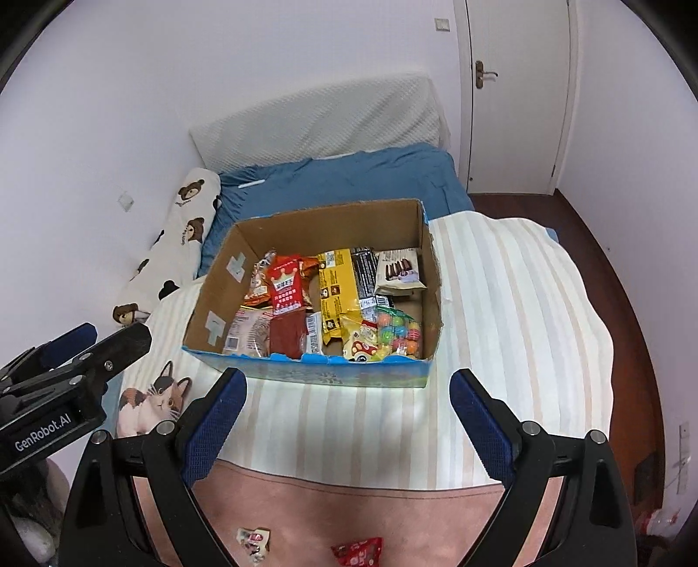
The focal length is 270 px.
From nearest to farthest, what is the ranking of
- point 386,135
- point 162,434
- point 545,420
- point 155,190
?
point 162,434 < point 545,420 < point 155,190 < point 386,135

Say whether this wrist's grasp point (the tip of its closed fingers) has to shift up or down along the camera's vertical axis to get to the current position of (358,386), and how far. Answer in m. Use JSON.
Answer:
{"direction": "down", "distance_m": 0.088}

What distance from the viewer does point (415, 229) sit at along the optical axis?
1.406ft

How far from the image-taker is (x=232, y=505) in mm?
290

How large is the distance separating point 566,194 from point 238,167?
8.073ft

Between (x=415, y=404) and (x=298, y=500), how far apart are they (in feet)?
0.694

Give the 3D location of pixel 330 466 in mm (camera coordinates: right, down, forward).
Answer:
(-23, 225, 304)

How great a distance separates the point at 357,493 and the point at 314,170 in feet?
4.881

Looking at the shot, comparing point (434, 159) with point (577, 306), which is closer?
point (577, 306)

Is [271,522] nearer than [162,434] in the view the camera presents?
No

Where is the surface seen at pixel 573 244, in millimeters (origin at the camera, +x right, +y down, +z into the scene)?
(1552, -352, 1343)

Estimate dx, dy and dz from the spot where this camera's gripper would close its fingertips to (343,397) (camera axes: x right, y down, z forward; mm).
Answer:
(-6, 103, 225)

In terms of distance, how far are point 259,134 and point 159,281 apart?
1.065 m

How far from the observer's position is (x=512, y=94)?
3.548 feet

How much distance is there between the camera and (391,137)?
1399 mm

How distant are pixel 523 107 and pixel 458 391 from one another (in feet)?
6.432

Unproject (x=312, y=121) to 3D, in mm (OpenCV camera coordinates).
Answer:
(-204, -1025, 1340)

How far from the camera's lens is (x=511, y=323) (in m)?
0.335

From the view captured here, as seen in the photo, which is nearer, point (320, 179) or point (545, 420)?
point (545, 420)

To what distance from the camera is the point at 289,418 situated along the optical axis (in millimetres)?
353

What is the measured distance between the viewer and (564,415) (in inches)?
9.53

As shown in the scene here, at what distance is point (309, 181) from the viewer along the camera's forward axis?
1.343 m

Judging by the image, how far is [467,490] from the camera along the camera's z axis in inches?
9.43

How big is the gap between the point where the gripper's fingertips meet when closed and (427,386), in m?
0.242

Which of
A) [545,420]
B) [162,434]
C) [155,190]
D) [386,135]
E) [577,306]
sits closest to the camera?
[162,434]

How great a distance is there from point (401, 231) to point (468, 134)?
4.963 ft

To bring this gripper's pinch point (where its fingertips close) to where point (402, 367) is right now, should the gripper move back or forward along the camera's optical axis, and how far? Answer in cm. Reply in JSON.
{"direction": "forward", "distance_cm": 13.9}
